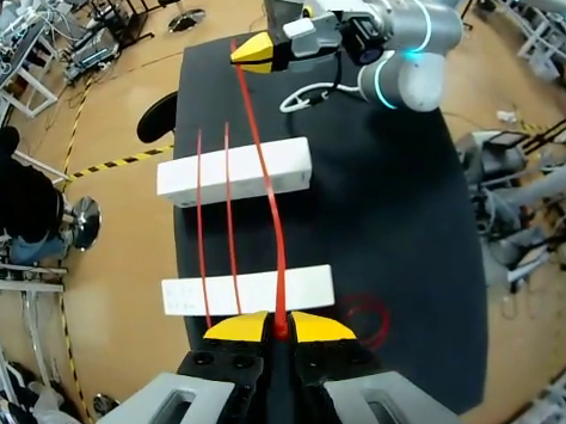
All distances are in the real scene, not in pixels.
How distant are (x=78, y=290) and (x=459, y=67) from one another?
3390 millimetres

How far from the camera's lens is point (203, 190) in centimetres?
43.4

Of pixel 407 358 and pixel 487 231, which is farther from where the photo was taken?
pixel 487 231

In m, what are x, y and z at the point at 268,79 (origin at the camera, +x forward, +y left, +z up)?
(0.583, 0.038, 0.338)

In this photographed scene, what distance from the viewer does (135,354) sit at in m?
1.162

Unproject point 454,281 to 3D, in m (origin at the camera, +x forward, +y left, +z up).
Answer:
(0.452, -0.378, -0.156)

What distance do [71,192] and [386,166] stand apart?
2.066 m

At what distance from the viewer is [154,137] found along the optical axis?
80.9 cm

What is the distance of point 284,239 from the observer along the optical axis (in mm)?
498

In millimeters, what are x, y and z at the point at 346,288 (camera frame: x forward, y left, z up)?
(470, -125, -150)

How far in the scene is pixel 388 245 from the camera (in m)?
0.482

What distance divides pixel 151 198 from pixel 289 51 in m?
1.373

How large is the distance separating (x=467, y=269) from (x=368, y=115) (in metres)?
0.432

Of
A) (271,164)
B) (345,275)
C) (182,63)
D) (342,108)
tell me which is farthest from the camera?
(182,63)

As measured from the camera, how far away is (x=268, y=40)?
22.8 cm

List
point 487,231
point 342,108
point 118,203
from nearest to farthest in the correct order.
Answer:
1. point 342,108
2. point 487,231
3. point 118,203

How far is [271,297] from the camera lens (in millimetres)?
367

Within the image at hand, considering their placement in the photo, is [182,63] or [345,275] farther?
[182,63]

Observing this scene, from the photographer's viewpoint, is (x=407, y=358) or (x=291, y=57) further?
(x=407, y=358)

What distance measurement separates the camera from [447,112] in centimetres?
138.1

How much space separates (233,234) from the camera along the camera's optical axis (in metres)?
0.507

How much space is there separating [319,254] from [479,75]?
225.0 cm

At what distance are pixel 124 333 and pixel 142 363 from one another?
0.696 ft
